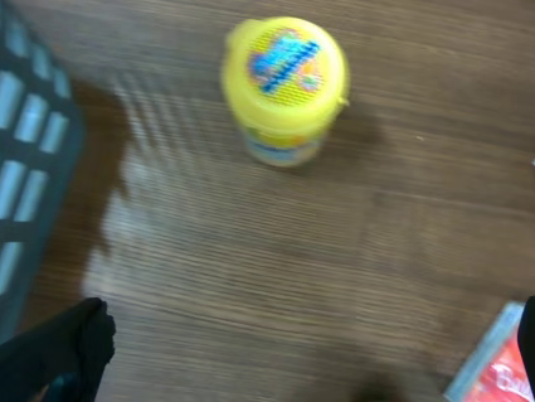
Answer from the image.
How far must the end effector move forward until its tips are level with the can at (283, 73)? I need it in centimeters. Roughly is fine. 11 cm in the pointing direction.
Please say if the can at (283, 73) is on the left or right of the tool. Left, no doubt.
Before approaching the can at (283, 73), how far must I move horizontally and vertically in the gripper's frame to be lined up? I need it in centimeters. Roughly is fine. Go 1 cm to the left and 3 cm up.
